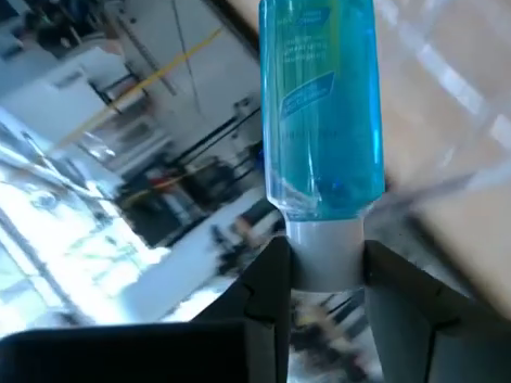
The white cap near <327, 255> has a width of 1.7 centimetres.
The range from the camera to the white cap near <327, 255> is 9.0 centimetres.
